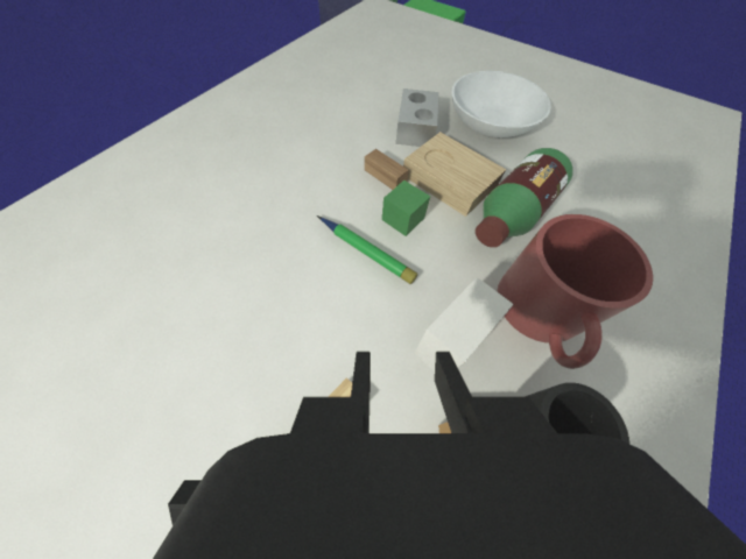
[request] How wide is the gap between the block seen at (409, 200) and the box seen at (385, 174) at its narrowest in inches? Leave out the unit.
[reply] 0.7
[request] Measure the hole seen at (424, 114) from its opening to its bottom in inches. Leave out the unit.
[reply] 0.5
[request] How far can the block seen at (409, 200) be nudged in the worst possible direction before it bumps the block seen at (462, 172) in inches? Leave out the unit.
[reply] 1.4
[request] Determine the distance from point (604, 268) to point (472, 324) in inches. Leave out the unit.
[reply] 5.7
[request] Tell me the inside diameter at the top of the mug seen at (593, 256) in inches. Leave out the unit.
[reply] 3.0
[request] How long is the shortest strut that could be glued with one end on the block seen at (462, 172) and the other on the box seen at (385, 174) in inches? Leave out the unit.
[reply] 0.3
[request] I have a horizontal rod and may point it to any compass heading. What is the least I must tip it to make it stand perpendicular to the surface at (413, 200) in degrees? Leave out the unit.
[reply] 89
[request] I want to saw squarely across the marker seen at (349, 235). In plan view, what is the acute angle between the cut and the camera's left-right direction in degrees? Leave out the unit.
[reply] 56
